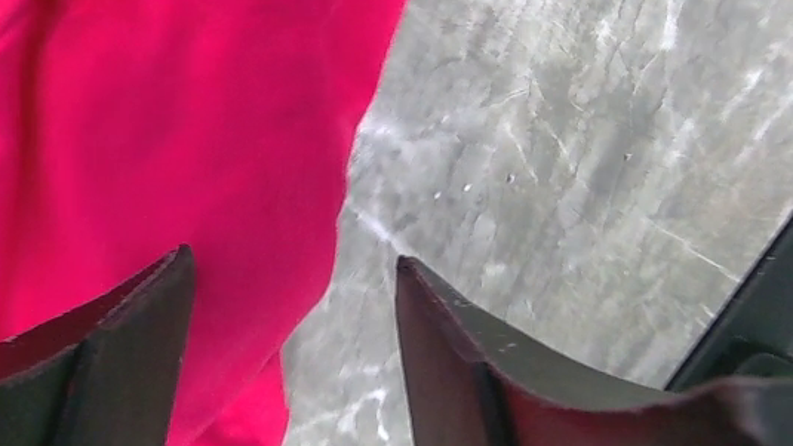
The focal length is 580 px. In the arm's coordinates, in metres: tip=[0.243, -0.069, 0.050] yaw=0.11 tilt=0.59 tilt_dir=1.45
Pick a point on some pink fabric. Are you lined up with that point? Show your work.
Pink fabric: at (116, 45)
Spot straight below the gripper: (285, 236)
Error right in the image ≈ -0.044 m
Error up in the image ≈ 0.054 m
Image right, in the arm's axes = (cos(yaw), sin(yaw)) = (cos(0.11), sin(0.11)) = (0.994, 0.110)
Image up, in the arm's axes = (-sin(yaw), cos(yaw)) = (-0.110, 0.994)
Move = error right × image right + error up × image up = -0.044 × (0.994, 0.110) + 0.054 × (-0.110, 0.994) = (-0.050, 0.049) m
Goal = tip + move = (0.243, -0.069) + (-0.050, 0.049) = (0.193, -0.020) m
Distance to move = √((-0.050)² + 0.049²) = 0.070 m
Lined up (within 0.02 m)? 0.070 ≥ 0.02, so no
